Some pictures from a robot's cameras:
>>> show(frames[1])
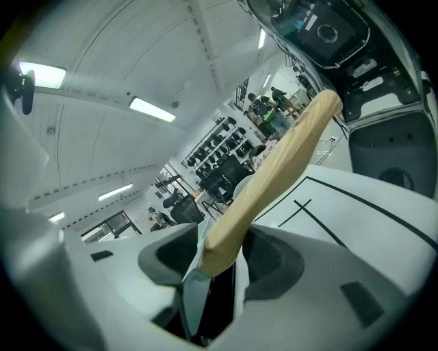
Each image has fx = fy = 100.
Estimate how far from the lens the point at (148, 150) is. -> 2.72m or so.
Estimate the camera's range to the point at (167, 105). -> Somewhere near 1.97m.
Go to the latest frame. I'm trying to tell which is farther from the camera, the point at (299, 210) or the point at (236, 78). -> The point at (236, 78) is farther.
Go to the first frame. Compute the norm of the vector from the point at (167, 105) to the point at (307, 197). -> My estimate is 2.77m.
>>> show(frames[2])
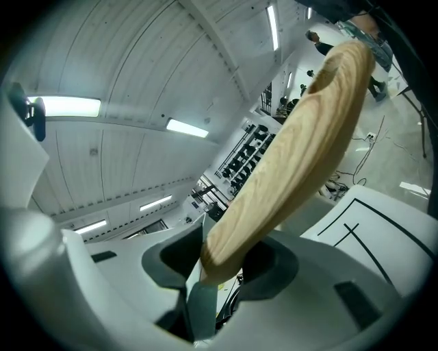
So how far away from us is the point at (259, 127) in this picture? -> Its depth is about 2.53m.
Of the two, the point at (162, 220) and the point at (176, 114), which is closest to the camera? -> The point at (176, 114), by the look of it.
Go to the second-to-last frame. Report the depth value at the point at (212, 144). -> Around 2.87m.
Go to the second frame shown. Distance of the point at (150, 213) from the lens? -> Close to 3.67m.
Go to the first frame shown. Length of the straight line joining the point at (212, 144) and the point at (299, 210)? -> Approximately 2.86m.
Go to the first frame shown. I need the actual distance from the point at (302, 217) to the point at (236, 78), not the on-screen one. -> About 4.27m, straight-line.
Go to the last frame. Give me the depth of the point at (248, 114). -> The depth is 3.16m.
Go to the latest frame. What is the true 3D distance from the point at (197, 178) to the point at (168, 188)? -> roughly 1.43m
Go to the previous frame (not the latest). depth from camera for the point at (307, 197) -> About 0.20m.
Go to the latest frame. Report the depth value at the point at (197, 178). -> About 4.37m.
